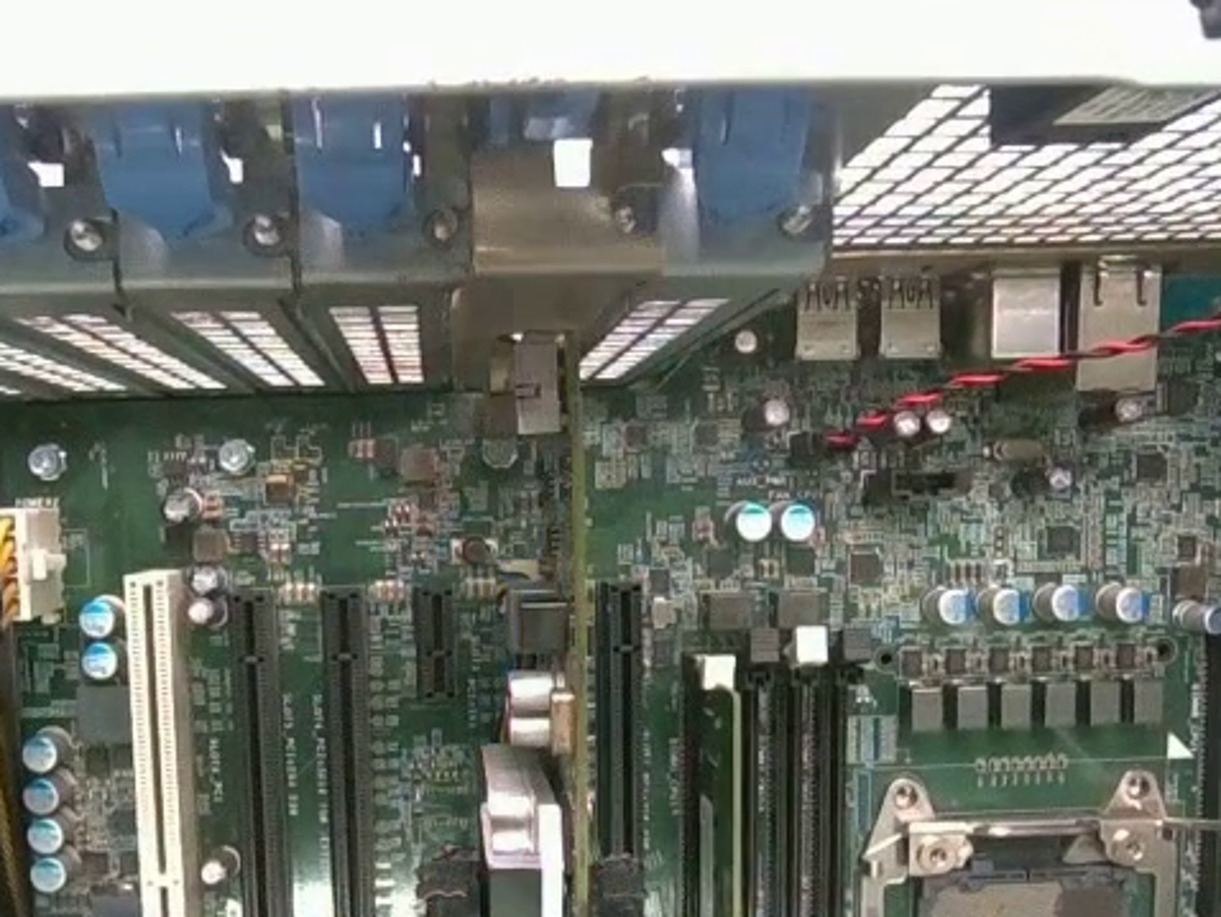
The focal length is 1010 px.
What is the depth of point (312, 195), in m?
0.10
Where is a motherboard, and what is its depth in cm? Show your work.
Pixel: (900, 662)
Edges: (58, 622), (1205, 699)
Size in the image = √((1205 − 58)² + (699 − 622)²) = 1150 px
True size ≈ 26.6 cm
Distance from the camera = focal length × true size / size in the image = 1010 × 26.6 / 1150 = 23.4 cm
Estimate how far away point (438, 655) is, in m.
0.22
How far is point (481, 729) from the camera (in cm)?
22.9
